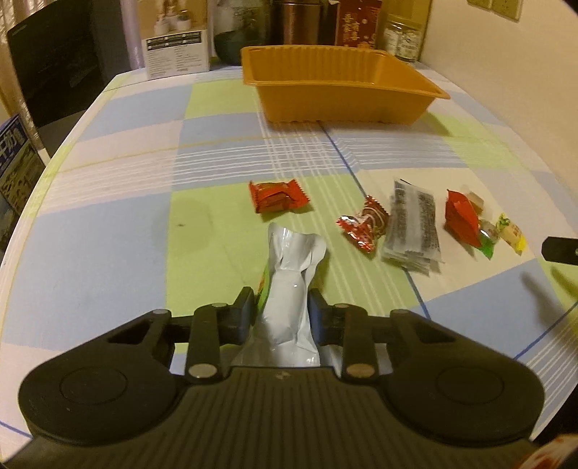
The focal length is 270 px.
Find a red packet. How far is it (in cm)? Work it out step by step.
Position in the image: (278, 197)
Edge pixels: (251, 198), (307, 195)
Size in pixels = sqrt((307 - 251)^2 + (198 - 195)^2) = 56 px
True size ≈ 4.8 cm
Distance from the camera = focal length * true size / size in pixels = 270 * 4.8 / 56 = 23.1 cm
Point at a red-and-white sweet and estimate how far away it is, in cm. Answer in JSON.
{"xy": [363, 226], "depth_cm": 19.7}
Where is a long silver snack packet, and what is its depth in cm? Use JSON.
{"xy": [289, 289], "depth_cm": 14.4}
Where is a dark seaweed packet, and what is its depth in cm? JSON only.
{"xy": [412, 227], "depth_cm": 18.8}
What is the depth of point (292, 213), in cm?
22.5
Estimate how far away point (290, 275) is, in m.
0.150
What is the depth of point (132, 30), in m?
0.949
